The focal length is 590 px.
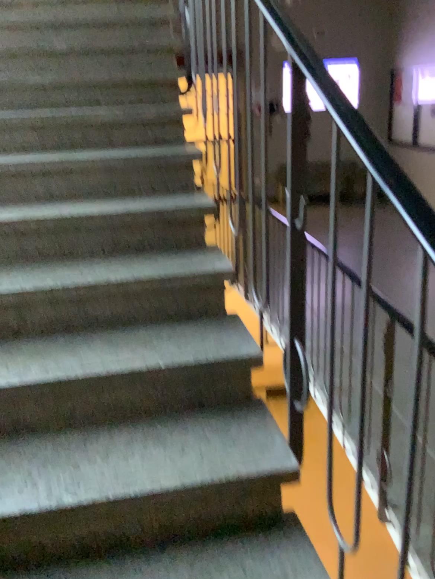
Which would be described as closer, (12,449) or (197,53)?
(12,449)

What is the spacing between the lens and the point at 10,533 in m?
1.27

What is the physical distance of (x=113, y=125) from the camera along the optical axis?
2.63 meters

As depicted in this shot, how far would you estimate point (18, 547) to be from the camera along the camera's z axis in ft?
4.24

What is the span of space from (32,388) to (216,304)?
631 mm

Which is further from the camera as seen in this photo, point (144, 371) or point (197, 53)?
point (197, 53)

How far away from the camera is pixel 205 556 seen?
1364mm

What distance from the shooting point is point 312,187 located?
1.27 metres

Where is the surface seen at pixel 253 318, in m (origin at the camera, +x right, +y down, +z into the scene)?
(0.11, 0.09, 1.75)

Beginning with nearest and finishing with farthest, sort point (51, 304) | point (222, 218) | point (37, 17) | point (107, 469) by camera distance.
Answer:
point (107, 469)
point (51, 304)
point (222, 218)
point (37, 17)

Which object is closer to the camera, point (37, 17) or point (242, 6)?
point (242, 6)

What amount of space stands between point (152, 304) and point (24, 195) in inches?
31.6

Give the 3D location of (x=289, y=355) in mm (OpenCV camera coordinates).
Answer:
(169, 153, 1391)

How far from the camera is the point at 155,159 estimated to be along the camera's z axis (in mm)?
2512

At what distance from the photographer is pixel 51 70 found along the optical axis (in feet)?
9.40

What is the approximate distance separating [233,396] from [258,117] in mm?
767

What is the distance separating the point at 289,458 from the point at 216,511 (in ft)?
0.71

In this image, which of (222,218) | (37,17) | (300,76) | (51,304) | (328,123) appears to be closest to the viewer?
(328,123)

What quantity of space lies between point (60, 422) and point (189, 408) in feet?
1.14

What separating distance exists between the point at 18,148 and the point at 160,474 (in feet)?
5.36

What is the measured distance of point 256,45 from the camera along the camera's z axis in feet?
4.92

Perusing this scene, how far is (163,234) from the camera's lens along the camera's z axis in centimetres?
220

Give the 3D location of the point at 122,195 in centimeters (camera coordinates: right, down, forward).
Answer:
(-38, -38, 236)
